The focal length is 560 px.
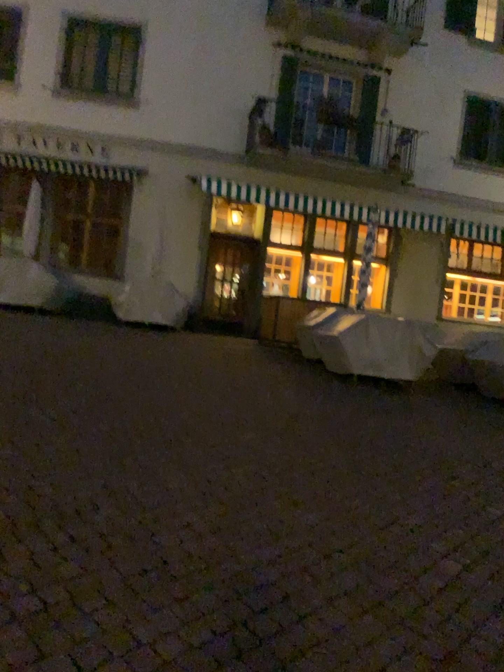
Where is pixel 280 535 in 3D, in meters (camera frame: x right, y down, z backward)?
(0.14, 0.99, -2.68)

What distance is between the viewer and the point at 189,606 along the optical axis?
79.3 inches

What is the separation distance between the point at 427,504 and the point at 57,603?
221 centimetres

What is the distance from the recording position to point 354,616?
208cm

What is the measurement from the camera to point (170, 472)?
3227mm

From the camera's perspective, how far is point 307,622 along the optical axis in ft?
6.48

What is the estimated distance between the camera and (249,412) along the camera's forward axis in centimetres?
475

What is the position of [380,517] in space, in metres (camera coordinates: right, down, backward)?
(0.70, 1.02, -3.04)

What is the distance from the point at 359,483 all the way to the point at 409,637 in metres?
1.57

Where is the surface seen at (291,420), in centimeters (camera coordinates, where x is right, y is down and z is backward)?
(35, 79, -483)

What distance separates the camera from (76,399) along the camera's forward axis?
4082 millimetres

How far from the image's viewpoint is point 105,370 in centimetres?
496

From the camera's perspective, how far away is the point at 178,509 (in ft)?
9.16

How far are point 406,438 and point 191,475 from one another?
229cm

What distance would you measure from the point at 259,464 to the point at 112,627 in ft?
6.14

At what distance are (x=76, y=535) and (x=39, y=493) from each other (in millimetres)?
453

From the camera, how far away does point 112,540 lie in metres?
2.41
